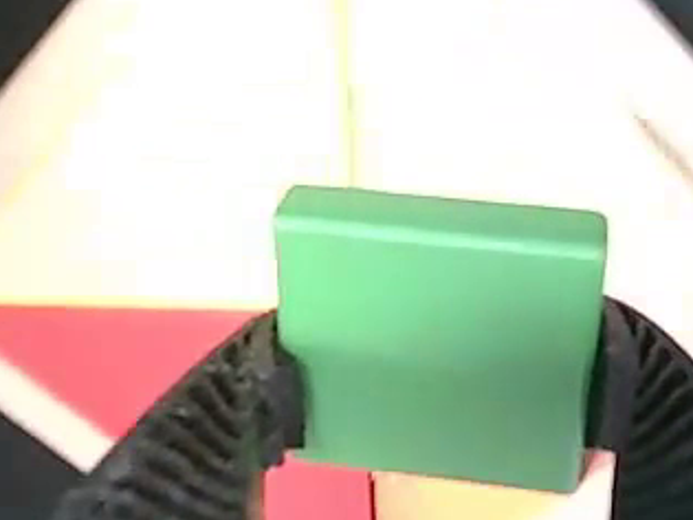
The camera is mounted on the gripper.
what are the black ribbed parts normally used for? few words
gripping and holding objects
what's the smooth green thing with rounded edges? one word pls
Block
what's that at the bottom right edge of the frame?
It's a black ribbed gripper finger.
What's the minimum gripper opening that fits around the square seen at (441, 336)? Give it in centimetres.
3.9
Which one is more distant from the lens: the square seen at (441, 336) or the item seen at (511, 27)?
item seen at (511, 27)
